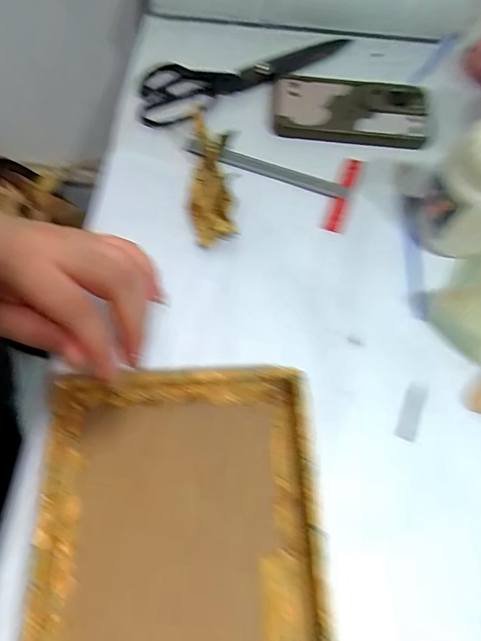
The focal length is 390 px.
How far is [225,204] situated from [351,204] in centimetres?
11.9

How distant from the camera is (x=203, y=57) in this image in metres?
0.56

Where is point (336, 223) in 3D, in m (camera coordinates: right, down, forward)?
(0.088, -0.089, 0.359)

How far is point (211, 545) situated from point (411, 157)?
390 millimetres

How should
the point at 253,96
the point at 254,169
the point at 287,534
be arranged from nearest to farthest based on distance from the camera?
the point at 287,534 < the point at 254,169 < the point at 253,96

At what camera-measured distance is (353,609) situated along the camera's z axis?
0.27m

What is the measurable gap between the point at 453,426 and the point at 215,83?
392mm

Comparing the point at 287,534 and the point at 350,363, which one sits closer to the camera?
the point at 287,534

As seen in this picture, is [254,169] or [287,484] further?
[254,169]

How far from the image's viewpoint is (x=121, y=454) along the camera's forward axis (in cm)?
27.5

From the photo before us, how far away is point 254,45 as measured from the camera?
504 mm

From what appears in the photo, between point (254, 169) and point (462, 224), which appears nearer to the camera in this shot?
point (462, 224)

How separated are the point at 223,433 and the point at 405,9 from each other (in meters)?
0.64

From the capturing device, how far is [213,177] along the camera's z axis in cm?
36.1

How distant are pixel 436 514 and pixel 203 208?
0.990 ft

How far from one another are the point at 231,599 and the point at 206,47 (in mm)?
618

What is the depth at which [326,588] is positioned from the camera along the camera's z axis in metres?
0.23

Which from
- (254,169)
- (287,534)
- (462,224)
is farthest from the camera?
(254,169)

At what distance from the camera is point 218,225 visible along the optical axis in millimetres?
344

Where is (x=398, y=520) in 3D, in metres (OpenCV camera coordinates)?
(0.112, 0.142, 0.279)

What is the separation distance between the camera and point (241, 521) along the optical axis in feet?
0.87

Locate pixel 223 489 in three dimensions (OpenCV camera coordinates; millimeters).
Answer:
(-12, 117, 273)

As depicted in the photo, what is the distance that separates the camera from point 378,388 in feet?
0.99
